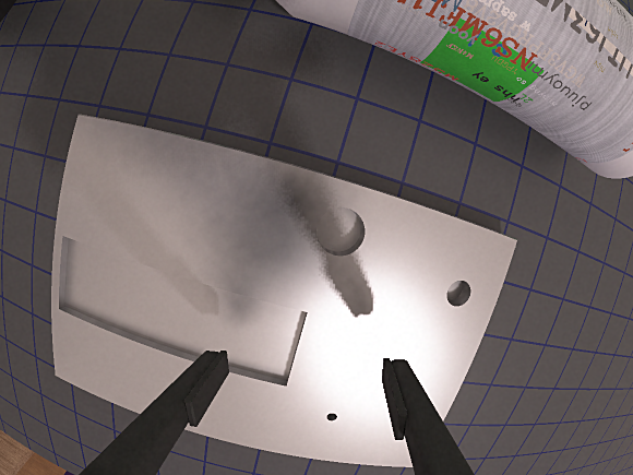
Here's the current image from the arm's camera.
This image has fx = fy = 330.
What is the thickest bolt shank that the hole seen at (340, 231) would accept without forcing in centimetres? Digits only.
1.7
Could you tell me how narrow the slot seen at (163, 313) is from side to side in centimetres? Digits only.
3.4
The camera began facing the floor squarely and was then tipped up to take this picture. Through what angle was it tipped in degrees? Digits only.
8
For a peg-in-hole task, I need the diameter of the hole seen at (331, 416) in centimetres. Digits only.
0.4
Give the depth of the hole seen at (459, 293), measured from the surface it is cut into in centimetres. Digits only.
0.8
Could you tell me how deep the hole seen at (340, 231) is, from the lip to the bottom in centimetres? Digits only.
0.9
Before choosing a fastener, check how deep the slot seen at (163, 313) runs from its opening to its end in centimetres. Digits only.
0.5
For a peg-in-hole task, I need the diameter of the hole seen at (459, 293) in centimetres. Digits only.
1.1
